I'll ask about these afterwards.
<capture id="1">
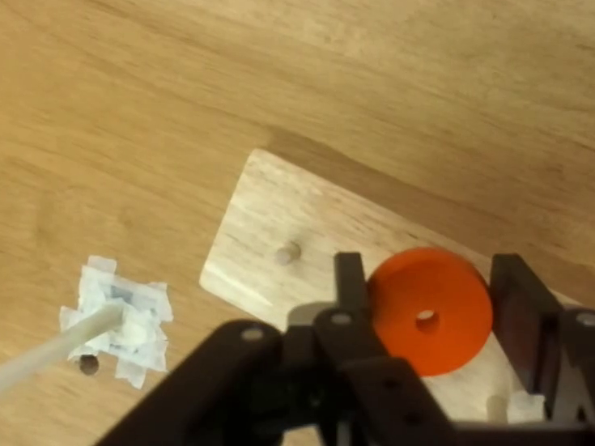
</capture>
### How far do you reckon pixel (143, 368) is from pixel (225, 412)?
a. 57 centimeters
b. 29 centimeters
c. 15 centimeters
c

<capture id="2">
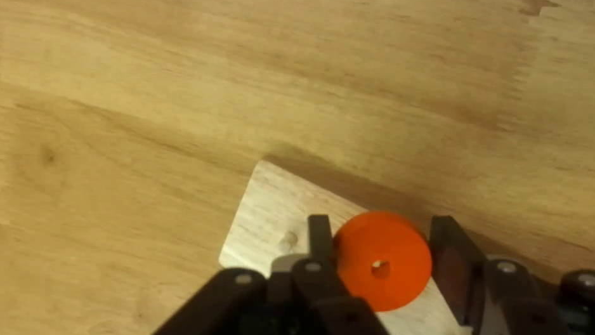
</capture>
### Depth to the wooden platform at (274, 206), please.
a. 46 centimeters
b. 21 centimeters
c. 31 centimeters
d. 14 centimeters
b

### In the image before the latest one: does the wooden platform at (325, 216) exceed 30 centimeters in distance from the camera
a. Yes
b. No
b

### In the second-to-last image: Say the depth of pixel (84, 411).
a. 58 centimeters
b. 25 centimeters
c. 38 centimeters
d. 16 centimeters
b

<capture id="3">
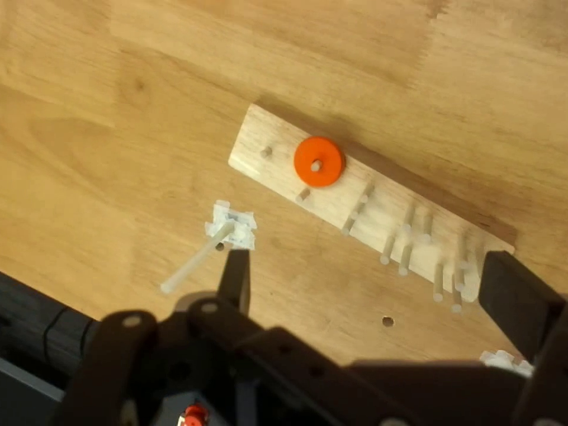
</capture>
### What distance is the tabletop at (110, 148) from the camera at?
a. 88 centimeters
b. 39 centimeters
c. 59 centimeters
b

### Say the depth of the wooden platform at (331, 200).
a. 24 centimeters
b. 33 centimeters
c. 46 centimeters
b

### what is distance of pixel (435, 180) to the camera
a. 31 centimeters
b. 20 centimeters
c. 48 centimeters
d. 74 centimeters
a

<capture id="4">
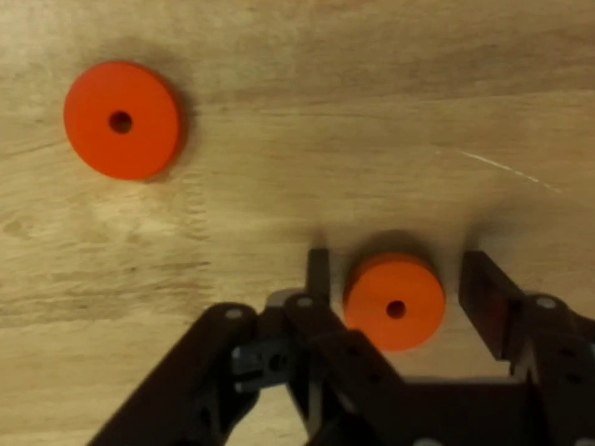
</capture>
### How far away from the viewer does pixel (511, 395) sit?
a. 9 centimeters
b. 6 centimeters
a

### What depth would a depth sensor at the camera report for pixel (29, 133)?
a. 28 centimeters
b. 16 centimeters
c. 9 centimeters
b

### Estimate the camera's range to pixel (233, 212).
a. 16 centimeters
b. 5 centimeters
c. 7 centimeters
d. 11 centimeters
a

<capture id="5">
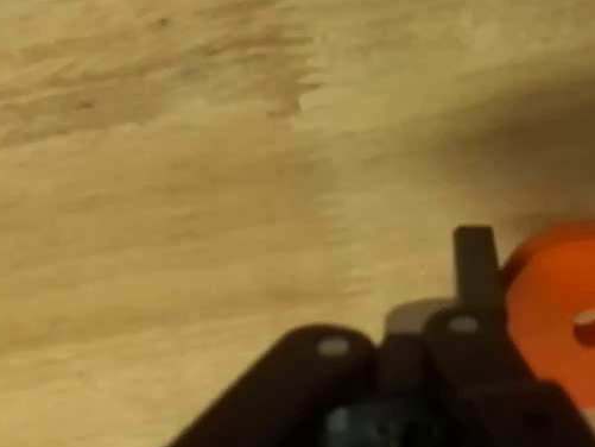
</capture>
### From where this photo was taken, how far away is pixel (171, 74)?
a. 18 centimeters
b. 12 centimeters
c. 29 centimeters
a

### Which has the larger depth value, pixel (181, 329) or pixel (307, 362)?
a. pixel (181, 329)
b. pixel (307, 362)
a

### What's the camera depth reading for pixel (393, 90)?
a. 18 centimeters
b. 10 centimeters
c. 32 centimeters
a

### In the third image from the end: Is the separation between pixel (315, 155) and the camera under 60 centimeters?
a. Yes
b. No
a

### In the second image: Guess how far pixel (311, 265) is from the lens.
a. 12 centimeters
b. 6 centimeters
a

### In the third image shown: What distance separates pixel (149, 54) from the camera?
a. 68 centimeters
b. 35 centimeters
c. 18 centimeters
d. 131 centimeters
b

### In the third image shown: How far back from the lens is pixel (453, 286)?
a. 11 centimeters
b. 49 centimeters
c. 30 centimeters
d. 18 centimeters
c

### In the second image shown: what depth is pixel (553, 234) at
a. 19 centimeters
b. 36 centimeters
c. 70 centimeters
a

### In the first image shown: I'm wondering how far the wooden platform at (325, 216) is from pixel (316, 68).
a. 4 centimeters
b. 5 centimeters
b

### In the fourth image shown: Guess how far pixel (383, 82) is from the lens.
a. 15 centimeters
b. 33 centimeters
a

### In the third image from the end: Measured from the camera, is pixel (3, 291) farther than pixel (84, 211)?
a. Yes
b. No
a

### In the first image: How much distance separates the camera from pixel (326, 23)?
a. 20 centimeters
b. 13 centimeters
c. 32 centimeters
a

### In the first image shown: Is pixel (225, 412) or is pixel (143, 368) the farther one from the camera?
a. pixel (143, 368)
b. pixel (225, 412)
a

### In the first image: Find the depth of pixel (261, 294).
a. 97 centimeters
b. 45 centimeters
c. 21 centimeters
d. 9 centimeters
c

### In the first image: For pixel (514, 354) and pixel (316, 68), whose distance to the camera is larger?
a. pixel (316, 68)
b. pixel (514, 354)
a

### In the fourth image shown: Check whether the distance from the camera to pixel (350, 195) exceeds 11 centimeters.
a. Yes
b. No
a

